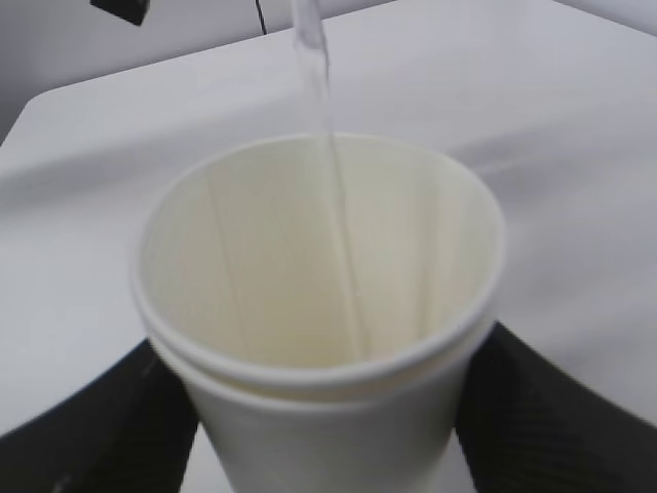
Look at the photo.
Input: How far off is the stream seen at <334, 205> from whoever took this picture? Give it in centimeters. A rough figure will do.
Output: 12 centimeters.
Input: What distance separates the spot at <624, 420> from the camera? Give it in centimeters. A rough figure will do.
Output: 7 centimeters.
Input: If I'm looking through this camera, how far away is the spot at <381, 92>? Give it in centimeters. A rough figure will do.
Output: 47 centimeters.
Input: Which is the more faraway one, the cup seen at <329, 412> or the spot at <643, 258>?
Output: The spot at <643, 258>.
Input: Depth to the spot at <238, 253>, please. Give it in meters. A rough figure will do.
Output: 0.11 meters.
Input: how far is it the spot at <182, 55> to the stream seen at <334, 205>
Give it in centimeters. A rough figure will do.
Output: 64 centimeters.
